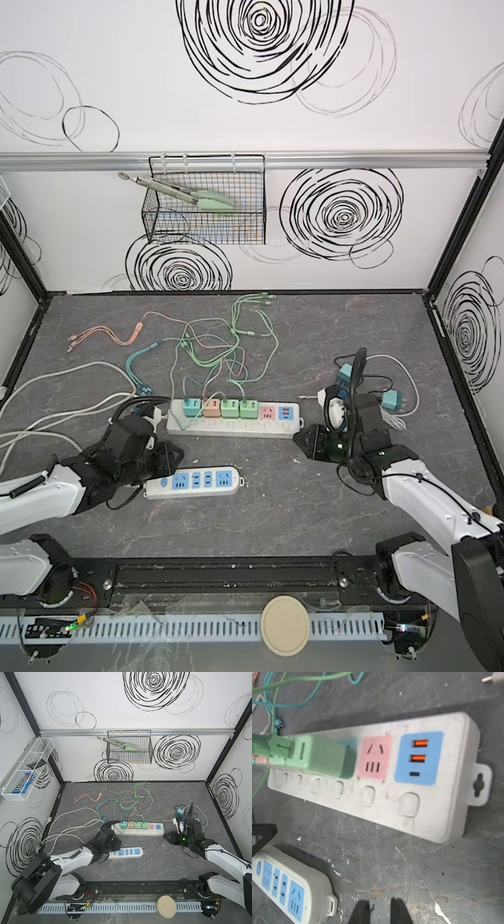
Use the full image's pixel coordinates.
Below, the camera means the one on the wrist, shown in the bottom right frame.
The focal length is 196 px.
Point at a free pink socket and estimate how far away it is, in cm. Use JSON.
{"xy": [376, 758], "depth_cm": 16.3}
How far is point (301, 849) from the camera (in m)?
0.28
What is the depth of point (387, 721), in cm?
19.9
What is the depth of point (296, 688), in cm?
35.5
